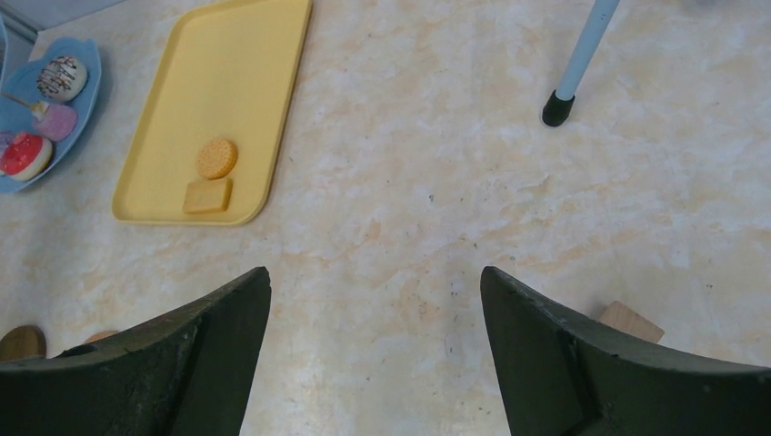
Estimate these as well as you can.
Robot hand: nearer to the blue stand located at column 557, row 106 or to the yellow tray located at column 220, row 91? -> the blue stand
